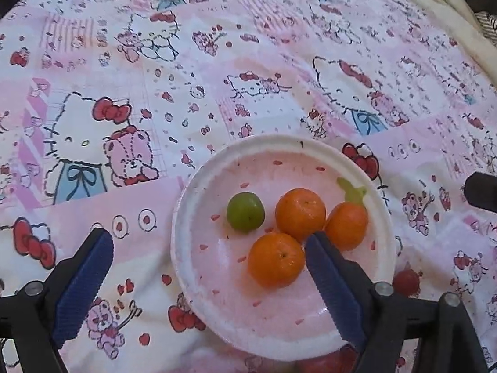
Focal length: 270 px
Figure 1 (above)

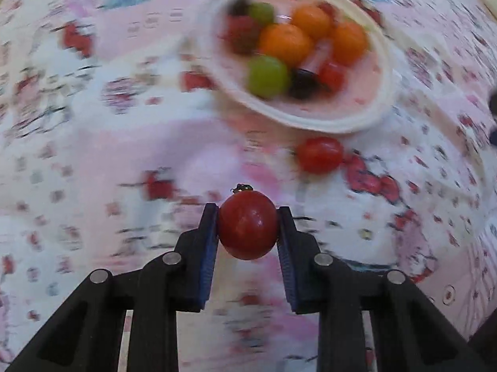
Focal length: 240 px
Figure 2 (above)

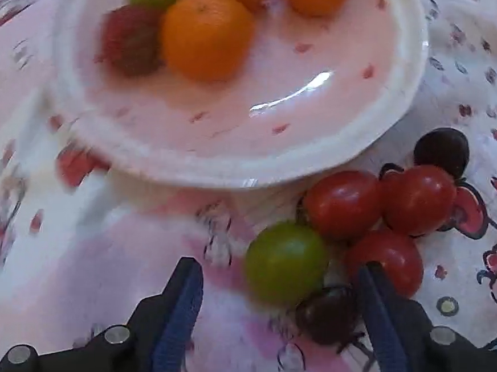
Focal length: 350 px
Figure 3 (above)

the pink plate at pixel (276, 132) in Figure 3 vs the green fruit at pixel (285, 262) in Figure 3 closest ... the green fruit
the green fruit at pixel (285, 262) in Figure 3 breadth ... 3.4 centimetres
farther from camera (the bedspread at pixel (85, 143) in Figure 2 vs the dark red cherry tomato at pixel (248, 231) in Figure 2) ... the bedspread
